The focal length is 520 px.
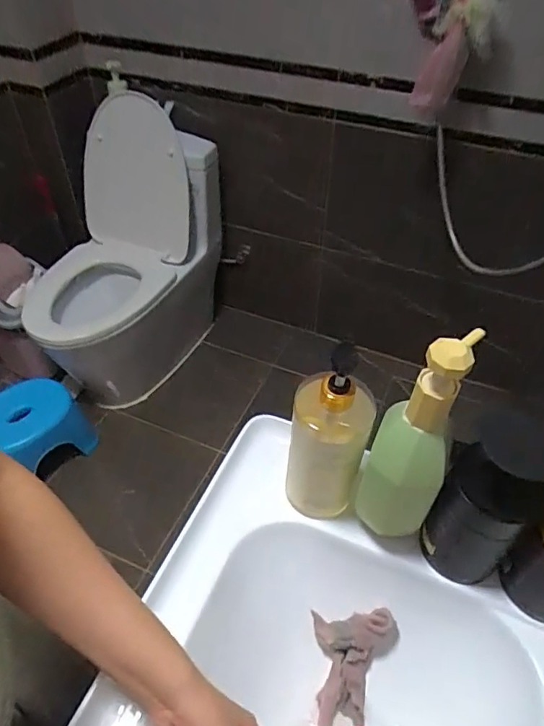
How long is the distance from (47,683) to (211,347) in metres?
1.518

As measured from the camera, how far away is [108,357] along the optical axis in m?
1.760

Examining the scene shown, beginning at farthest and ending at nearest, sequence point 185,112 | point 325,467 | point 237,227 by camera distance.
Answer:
1. point 237,227
2. point 185,112
3. point 325,467

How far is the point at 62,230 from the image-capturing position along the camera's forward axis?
176.3cm

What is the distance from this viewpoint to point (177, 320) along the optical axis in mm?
1912

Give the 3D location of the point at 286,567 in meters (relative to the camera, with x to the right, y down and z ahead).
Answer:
(0.017, 0.236, 0.596)

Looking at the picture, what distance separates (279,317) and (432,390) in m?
1.717

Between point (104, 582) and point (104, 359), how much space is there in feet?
4.744

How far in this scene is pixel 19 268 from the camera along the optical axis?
5.398 feet

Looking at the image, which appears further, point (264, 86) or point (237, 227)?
point (237, 227)

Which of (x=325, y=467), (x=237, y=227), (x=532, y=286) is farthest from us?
(x=237, y=227)

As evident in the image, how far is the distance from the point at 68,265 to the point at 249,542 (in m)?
1.453

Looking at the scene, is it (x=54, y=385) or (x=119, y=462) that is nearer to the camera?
(x=54, y=385)

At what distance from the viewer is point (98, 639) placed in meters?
0.384

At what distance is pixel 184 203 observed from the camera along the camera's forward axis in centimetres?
164.4

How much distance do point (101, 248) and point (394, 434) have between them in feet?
5.106

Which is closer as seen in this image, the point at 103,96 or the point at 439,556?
the point at 439,556

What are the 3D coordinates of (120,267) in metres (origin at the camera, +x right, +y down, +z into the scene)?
(-0.513, -0.325, 1.752)

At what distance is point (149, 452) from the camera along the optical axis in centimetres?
173.0

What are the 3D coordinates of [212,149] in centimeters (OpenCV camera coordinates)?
(-19.6, -70.3, 170.2)

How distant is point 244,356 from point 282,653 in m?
1.464

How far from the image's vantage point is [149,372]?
1.833m

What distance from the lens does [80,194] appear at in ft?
5.660
